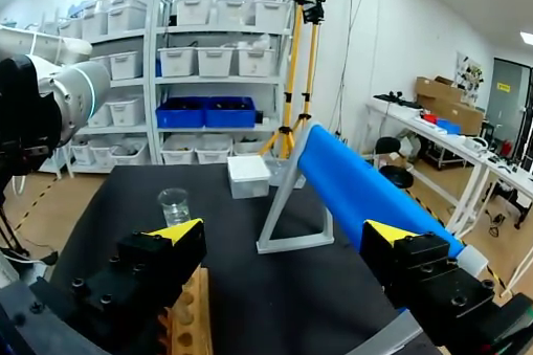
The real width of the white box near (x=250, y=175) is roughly 11 centimeters.
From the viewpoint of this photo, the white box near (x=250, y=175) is 57 centimeters away.
